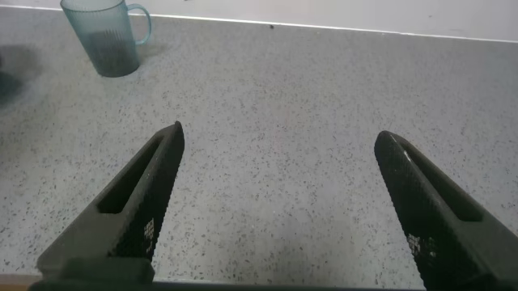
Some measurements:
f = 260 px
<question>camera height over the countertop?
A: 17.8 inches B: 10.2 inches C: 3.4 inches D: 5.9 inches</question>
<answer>B</answer>
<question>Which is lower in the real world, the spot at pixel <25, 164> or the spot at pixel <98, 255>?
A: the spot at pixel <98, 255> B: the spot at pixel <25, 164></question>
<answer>B</answer>
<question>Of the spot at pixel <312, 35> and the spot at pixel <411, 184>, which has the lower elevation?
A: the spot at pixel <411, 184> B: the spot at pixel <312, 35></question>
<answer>B</answer>
